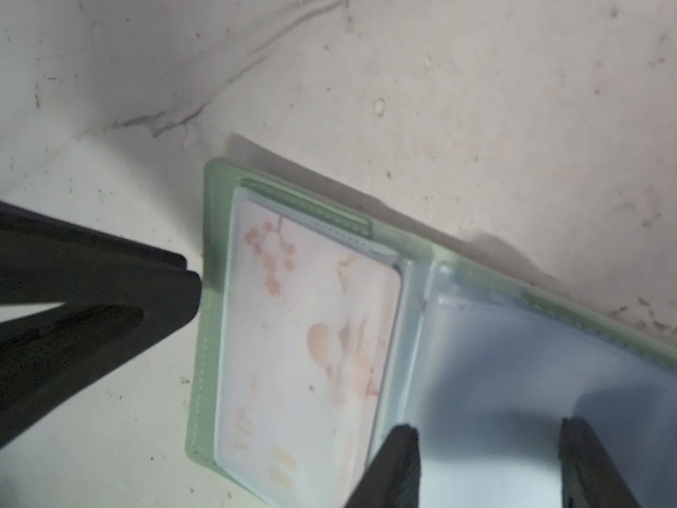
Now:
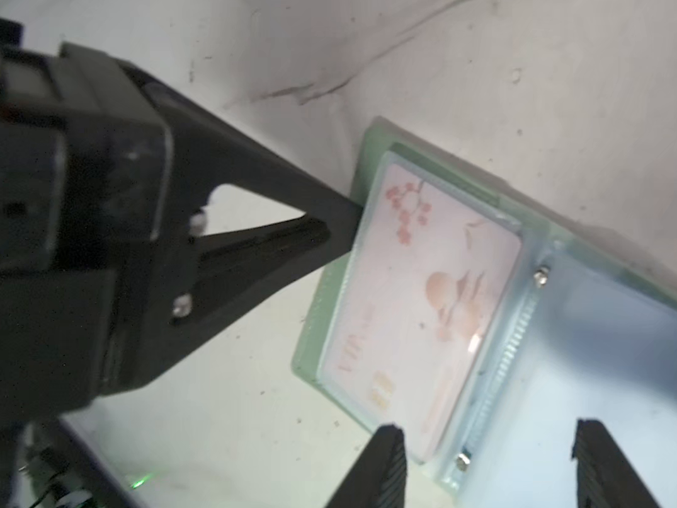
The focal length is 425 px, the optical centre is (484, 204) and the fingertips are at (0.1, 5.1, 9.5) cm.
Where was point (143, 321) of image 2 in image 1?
out of view
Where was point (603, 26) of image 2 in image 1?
[471, 48]
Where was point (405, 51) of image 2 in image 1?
[258, 75]
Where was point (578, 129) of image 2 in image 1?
[451, 168]
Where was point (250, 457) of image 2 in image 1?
out of view
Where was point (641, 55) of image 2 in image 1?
[515, 84]
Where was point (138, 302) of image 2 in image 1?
out of view
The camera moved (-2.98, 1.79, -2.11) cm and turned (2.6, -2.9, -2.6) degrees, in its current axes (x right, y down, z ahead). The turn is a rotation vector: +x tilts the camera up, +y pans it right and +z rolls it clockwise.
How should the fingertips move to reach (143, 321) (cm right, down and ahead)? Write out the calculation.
Match in image 1: out of view, so can't triangulate
Depth by eye: about 9.7 cm
Right of the camera: about -7.8 cm
Down from the camera: about 2.5 cm
Offset = (right, down, depth) - fingertips = (-7.8, 2.5, 9.7) - (0.1, 5.1, 9.5) = (-7.9, -2.6, 0.2) cm
Would the fingertips close on that exact spot? no
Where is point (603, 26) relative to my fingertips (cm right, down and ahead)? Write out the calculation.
Match in image 1: (471, 48)
Lens distortion: small
Corrected for the turn = (471, 48) rotated by (-2.6, 2.9, 2.6) degrees = (499, 70)
Disparity in x = 499 - 603 = -104 px
Pixels from centre = 499 - 484 = 15 px
Depth = (focal length * move right - pixels from centre * move ahead) / disparity = (425 * (-2.98) - 15 * (-2.11)) / (-104) = (-1266.5 - (-31.65)) / (-104) = -1234.85 / (-104) = 11.9 cm
Right of the camera: about 3.4 cm
Down from the camera: about -4.6 cm
Offset = (right, down, depth) - fingertips = (3.4, -4.6, 11.9) - (0.1, 5.1, 9.5) = (3.3, -9.7, 2.4) cm
Would the fingertips close on that exact spot? no
